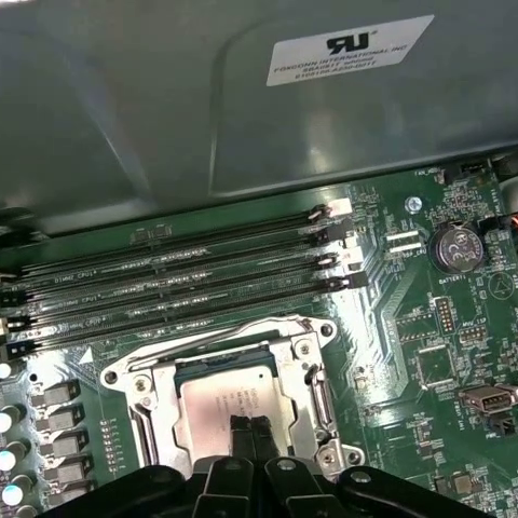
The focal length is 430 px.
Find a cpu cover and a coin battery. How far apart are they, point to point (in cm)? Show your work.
Cpu cover: at (160, 401), depth ≈ 17.4 cm
Coin battery: at (453, 246), depth ≈ 18.7 cm
Difference in the image plane ≈ 14.3 cm
Depth difference = 18.7 − 17.4 = 1.3 cm
Distance = √(difference in the image plane² + depth difference²) = √(14.3² + 1.3²) = 14.4 cm
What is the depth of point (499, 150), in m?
0.193
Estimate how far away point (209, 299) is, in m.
0.183
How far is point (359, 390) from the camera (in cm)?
18.5
